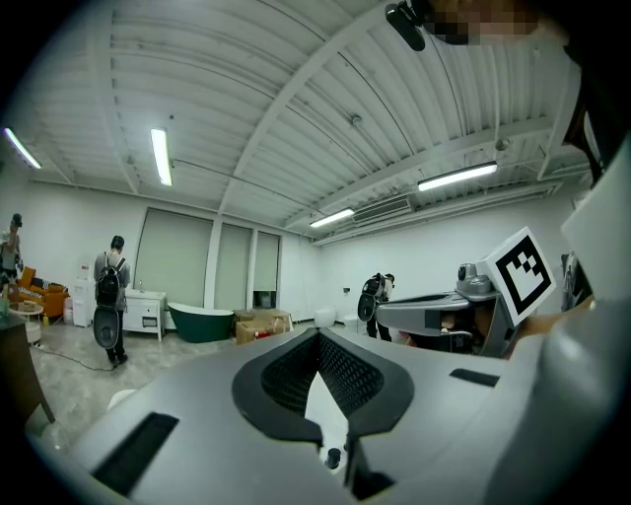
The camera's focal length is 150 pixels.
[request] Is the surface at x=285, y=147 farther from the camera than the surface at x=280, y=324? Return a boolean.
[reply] false
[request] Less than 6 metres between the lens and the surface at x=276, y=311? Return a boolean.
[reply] true
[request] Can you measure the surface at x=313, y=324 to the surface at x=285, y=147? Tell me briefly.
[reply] About 4.25 metres, straight-line.
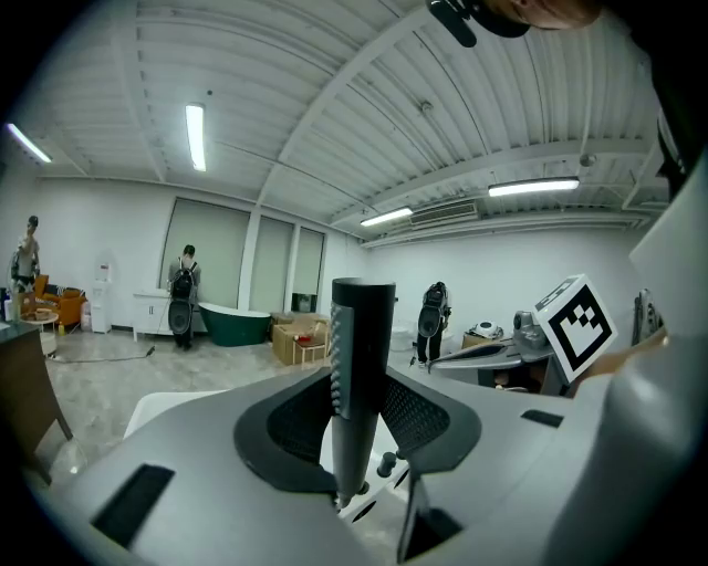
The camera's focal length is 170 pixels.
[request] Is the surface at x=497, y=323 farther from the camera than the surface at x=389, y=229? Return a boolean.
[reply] false
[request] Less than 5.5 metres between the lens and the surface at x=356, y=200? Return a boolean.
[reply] true
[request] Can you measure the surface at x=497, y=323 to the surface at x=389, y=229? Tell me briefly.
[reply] About 3.20 metres, straight-line.
